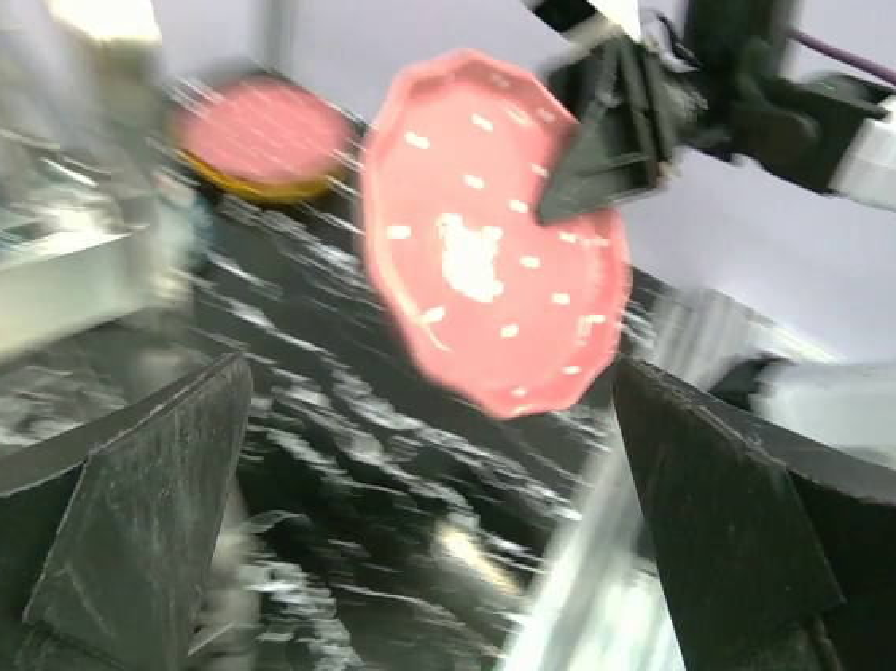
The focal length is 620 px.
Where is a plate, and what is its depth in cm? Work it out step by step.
Pixel: (503, 304)
Endpoints: (413, 67), (567, 406)
Size in the image = √((567 − 413)² + (406 − 67)²) = 372 px
Actual size ≈ 19.5 cm
Distance from the camera = focal length × actual size ÷ size in the image = 620 × 19.5 ÷ 372 = 32.5 cm
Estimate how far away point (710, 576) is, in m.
0.10
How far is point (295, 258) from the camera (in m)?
0.69
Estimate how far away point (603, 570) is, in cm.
52.0
